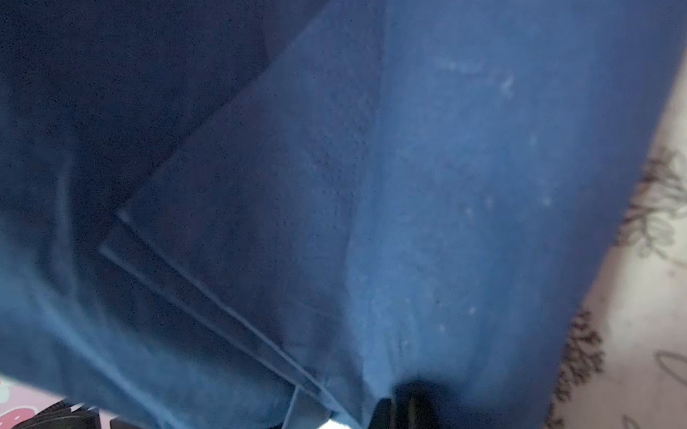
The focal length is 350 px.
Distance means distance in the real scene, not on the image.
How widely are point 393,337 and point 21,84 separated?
0.085 m

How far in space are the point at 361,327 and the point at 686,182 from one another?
7.4 centimetres

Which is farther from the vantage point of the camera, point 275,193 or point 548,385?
point 275,193

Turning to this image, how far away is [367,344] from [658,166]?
0.243 ft

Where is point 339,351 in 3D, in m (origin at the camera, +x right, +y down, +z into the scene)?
(0.000, 0.036, 0.100)

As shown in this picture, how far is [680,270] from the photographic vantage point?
45 millimetres

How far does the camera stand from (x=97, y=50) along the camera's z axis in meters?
0.074

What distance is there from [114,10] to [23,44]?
1.5 cm

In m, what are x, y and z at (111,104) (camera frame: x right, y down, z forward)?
(-0.044, -0.020, 0.078)

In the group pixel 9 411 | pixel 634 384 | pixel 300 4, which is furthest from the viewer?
pixel 9 411

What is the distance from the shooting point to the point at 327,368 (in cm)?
10.3

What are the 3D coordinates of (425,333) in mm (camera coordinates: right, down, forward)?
(19, 26, 79)

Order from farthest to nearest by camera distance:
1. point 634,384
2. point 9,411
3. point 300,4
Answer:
1. point 9,411
2. point 300,4
3. point 634,384

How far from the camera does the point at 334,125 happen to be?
3.01 inches

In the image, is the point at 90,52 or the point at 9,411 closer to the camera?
the point at 90,52

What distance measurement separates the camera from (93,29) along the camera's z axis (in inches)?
2.88

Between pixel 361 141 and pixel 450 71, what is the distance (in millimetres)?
23

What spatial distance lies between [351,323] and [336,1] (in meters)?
0.070

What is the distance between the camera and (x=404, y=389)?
3.45 inches

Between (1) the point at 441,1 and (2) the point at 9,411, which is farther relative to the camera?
(2) the point at 9,411

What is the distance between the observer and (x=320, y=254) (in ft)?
0.292

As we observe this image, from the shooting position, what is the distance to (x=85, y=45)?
0.074 metres

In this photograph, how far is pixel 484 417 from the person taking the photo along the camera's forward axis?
0.233ft
